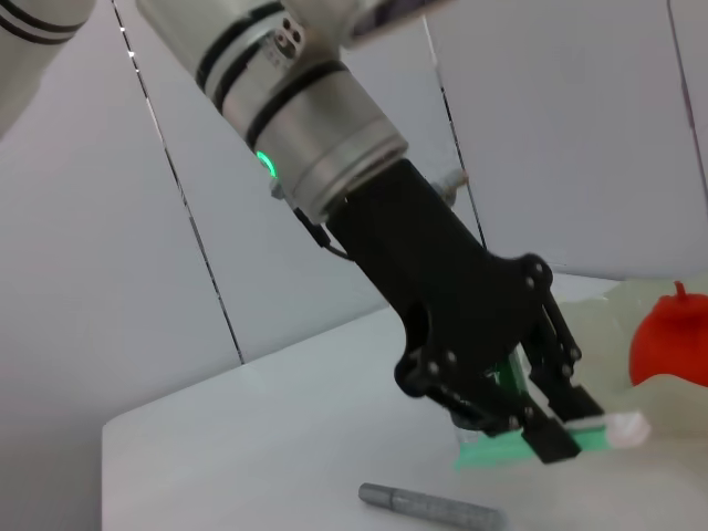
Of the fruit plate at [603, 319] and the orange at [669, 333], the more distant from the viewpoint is the fruit plate.
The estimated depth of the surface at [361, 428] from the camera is 599 mm.
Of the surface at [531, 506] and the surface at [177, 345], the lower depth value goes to the surface at [531, 506].
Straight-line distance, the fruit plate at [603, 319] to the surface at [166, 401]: 545 mm.
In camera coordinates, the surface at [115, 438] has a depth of 770 mm.
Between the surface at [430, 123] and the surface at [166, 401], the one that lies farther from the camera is the surface at [430, 123].
